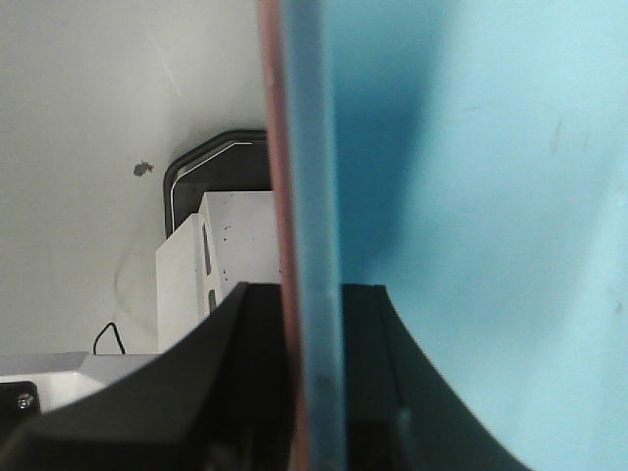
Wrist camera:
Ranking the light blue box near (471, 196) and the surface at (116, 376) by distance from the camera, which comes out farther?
The surface at (116, 376)

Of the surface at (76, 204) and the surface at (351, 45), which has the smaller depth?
The surface at (351, 45)

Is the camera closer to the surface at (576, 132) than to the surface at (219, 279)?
Yes

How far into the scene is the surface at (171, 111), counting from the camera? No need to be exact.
Approx. 943 millimeters

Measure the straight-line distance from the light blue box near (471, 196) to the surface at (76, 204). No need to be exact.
Approx. 918 millimeters

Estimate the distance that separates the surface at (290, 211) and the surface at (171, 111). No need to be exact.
Approx. 914 millimeters

